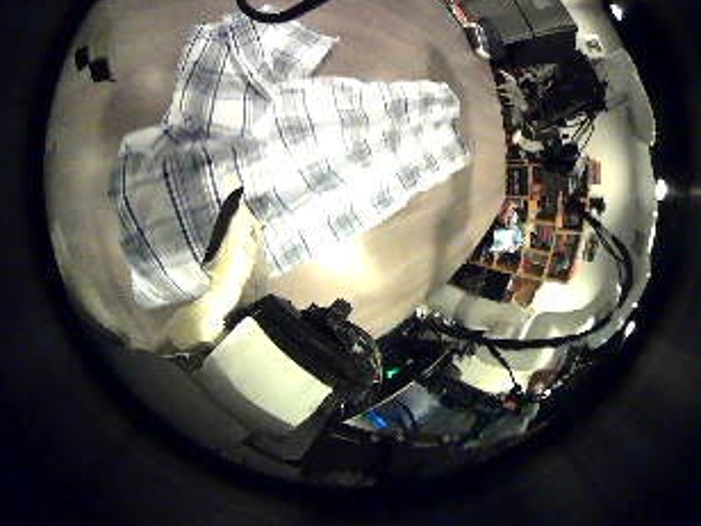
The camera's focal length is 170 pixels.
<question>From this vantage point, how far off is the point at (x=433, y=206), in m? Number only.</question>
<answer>0.307</answer>
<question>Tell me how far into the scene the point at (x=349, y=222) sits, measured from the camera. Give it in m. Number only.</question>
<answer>0.187</answer>
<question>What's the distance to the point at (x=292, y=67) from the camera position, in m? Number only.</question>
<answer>0.089</answer>
